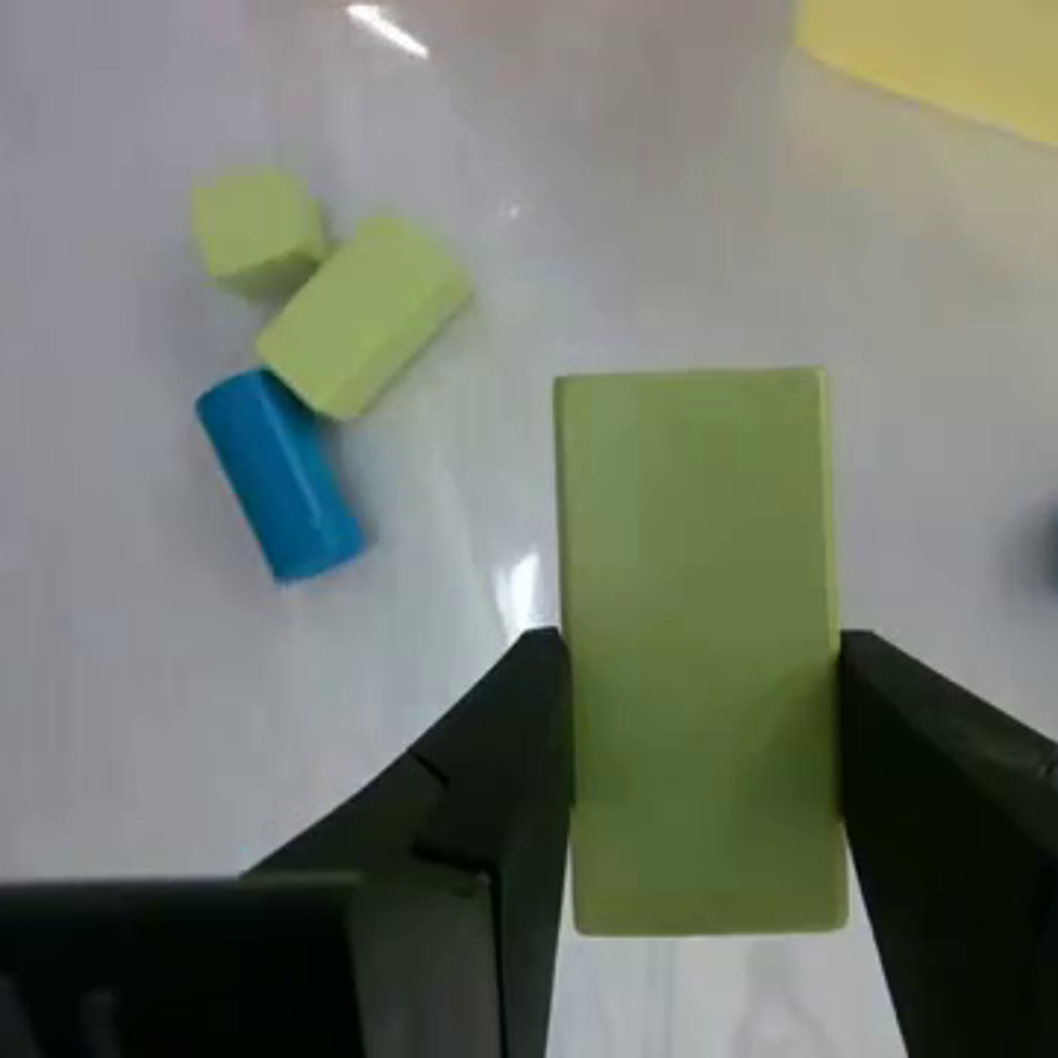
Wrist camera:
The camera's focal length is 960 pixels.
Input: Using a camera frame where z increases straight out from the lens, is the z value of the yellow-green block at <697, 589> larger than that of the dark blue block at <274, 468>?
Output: no
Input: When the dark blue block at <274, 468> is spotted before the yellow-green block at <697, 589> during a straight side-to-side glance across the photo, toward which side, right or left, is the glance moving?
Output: right
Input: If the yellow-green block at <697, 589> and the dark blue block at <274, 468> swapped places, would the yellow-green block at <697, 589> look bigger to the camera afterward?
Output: no
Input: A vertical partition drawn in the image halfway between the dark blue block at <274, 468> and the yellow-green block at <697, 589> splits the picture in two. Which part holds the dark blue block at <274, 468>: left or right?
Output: left
